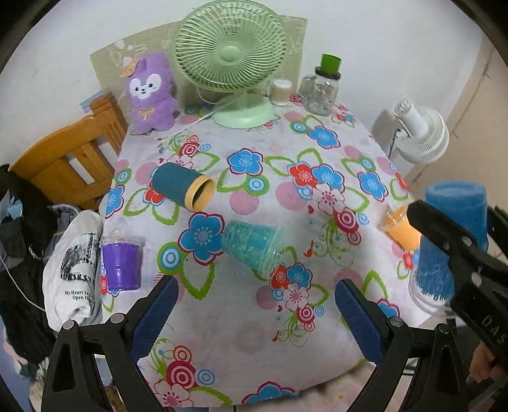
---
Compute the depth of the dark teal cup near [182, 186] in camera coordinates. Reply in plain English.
Estimated at 31.1 centimetres.
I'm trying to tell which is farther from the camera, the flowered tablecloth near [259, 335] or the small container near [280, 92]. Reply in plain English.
The small container is farther.
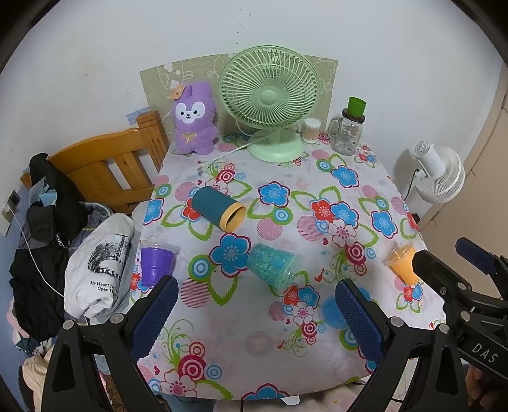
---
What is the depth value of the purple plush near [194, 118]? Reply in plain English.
Roughly 50.7 centimetres.
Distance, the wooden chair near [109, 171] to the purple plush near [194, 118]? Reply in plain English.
They're about 48.4 centimetres apart.
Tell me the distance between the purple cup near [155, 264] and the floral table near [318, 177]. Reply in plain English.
Close to 44.5 centimetres.
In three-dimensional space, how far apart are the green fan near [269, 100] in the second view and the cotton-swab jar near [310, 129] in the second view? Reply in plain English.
Estimated: 26.3 centimetres.
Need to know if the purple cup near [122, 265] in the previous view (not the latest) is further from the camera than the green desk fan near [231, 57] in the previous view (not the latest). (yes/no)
no
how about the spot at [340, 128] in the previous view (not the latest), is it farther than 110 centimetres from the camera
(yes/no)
no
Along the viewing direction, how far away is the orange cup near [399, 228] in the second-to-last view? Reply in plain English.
28.5 centimetres, roughly.
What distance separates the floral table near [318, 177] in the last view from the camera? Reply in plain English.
Close to 51.6 centimetres.
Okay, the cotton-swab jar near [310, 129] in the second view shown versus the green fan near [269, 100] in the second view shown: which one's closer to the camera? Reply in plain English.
the green fan
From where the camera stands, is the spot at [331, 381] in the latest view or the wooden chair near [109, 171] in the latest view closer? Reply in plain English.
The spot at [331, 381] in the latest view is closer.
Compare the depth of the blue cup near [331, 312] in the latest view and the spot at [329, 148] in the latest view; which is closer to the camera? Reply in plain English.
The blue cup near [331, 312] in the latest view is closer to the camera.
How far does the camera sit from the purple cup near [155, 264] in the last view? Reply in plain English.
Depth: 31.2 centimetres.
